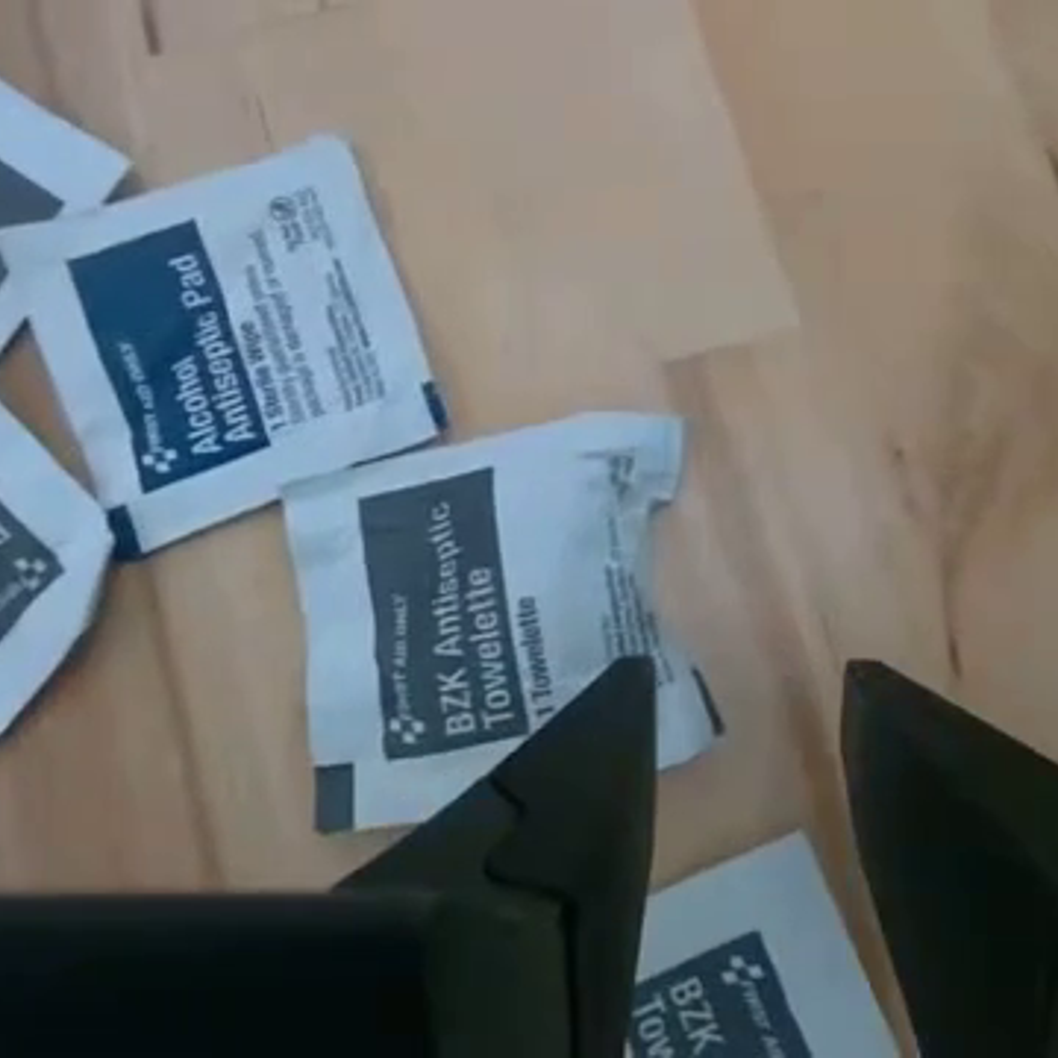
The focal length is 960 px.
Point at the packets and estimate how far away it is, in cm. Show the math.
Pixel: (489, 615)
Edge pixels: (306, 642), (650, 601)
Span in pixels = sqrt((650 - 306)^2 + (642 - 601)^2) = 346 px
Real span: about 4.7 cm
Distance from the camera = focal length * real span / span in pixels = 960 * 4.7 / 346 = 13.0 cm
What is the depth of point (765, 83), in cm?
14.4
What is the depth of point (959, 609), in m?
0.129
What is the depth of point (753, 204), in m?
0.141
